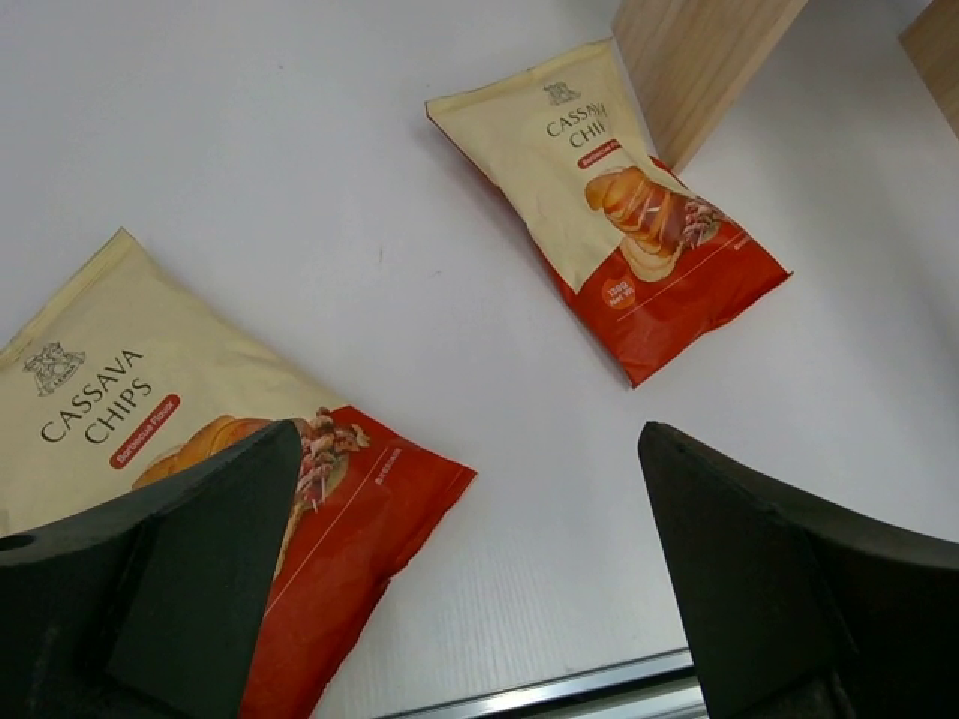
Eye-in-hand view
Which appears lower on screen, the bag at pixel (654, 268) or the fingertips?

the fingertips

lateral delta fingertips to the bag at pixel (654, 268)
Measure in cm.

13.4 centimeters to the right

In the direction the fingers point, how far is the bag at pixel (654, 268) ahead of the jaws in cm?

26.9 centimeters

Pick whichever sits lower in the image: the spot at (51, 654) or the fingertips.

the spot at (51, 654)

